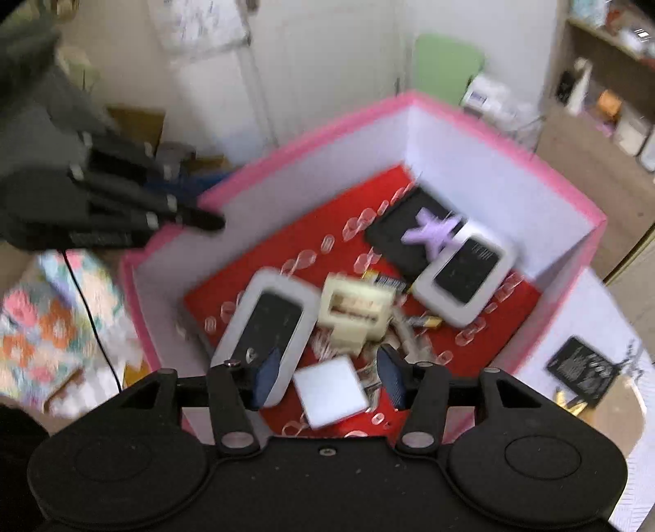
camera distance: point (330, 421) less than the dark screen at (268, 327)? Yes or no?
Yes
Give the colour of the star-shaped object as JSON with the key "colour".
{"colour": "purple"}
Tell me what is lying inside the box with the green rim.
The box's rim is pink, not green; it holds small devices and paper clips.
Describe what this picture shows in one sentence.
A black robotic gripper is poised over an open box holding small electronic devices, scattered paper clips and other odds and ends, with a cluttered room around it.
